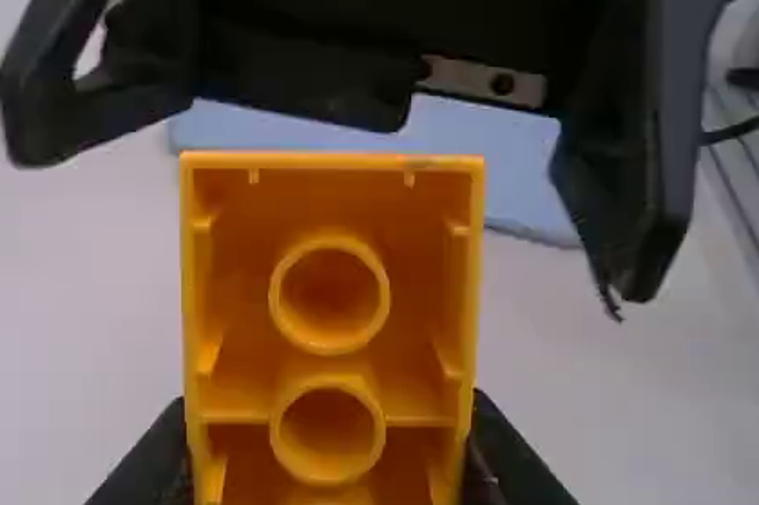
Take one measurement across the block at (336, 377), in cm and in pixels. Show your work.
Real span ≈ 3.2 cm
Edge pixels: (185, 377), (473, 377)
Span in the image = 473 - 185 = 288 px
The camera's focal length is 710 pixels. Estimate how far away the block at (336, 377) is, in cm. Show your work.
Distance from the camera = focal length * real span / span in the image = 710 * 3.2 / 288 = 7.9 cm
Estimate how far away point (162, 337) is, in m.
0.444
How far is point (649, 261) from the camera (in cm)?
8.6
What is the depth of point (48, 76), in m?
0.095
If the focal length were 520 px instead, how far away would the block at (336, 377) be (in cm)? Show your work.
Distance from the camera = focal length * real span / span in the image = 520 * 3.2 / 288 = 5.8 cm
